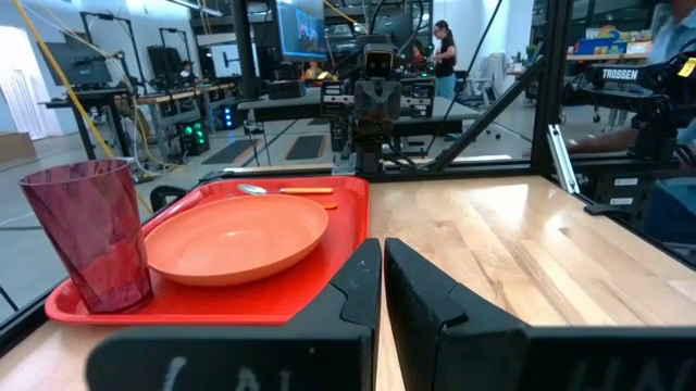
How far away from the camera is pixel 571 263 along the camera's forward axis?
0.42 metres

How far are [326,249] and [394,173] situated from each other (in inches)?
12.57

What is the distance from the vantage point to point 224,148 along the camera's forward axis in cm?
534.0

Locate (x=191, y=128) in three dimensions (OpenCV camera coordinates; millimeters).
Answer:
(-2364, -1049, 5210)

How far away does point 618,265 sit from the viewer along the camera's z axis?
16.26 inches

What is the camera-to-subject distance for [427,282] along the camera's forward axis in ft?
0.25

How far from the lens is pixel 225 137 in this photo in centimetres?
606.1

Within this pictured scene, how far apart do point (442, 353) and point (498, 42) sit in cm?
603.4

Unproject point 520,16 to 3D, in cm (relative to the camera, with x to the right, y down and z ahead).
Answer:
(238.9, -257.8, 492.4)

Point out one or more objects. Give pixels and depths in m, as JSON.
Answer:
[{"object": "cup", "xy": [89, 235], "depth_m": 0.336}]

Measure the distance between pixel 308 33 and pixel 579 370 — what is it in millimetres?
1491

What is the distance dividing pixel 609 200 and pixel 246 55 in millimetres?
1107

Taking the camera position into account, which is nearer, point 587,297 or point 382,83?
point 587,297

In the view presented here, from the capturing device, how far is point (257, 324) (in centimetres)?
33.4

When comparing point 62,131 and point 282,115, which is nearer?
point 282,115

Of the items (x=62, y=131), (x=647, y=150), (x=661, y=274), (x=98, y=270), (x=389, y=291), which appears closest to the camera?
(x=389, y=291)

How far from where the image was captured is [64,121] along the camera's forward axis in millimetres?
5229

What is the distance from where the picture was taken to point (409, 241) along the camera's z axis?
1.660 ft
